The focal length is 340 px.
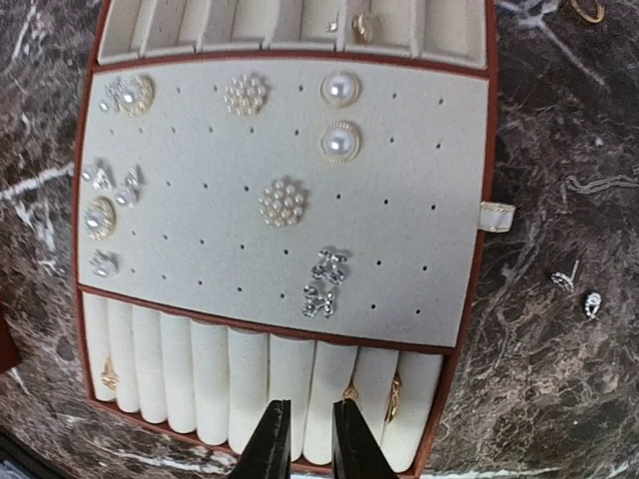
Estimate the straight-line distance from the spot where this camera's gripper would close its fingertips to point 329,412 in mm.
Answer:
24

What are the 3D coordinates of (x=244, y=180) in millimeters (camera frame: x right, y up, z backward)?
(-21, 19, -106)

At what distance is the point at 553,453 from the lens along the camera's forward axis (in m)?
0.12

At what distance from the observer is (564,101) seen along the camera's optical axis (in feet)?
0.35

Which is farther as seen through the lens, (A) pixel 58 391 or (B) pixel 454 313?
(A) pixel 58 391

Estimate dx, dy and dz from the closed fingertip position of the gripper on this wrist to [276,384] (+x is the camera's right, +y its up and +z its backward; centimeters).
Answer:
(-1.2, 0.0, -2.1)

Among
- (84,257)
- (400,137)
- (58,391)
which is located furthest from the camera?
(58,391)

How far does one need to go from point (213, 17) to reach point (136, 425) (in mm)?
201

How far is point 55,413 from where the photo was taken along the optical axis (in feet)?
0.55

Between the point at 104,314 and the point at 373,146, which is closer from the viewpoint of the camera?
the point at 373,146

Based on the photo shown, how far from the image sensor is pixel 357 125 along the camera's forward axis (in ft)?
0.32

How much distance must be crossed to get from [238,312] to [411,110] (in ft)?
0.28

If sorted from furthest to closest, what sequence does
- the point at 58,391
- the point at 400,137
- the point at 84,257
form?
1. the point at 58,391
2. the point at 84,257
3. the point at 400,137

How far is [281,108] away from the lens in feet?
0.33

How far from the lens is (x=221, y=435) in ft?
0.40

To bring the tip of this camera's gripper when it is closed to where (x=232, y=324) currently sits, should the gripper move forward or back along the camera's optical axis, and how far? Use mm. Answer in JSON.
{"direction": "forward", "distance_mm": 19}

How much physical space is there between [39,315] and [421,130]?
218 mm

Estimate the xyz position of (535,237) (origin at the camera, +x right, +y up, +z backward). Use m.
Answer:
(0.089, 0.001, -0.115)

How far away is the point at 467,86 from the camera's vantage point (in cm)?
9.1

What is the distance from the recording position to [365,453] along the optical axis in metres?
0.07

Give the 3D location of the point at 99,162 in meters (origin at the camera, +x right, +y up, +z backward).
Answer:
(-0.081, 0.030, -0.112)

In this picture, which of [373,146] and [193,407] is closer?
[373,146]

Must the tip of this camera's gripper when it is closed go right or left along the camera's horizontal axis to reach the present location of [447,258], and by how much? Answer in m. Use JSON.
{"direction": "right", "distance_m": 0.042}

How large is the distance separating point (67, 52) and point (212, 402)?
7.49 inches

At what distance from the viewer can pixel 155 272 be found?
0.11 m

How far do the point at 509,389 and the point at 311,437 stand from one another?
0.09 m

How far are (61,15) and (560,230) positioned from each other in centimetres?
27.7
